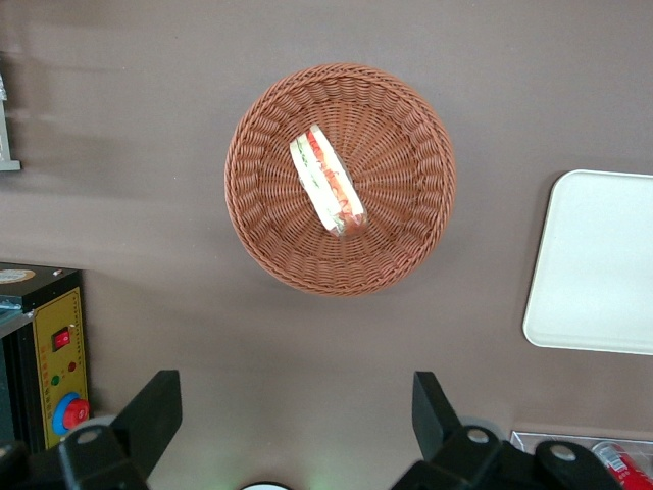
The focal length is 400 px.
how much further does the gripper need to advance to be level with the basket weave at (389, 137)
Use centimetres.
39.0 centimetres
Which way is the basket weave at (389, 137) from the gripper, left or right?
right
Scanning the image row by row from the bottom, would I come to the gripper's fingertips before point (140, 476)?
no
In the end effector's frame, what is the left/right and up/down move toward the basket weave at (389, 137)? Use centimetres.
right: 9.4 centimetres, up: 14.0 centimetres
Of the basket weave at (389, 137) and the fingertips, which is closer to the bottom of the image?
the fingertips
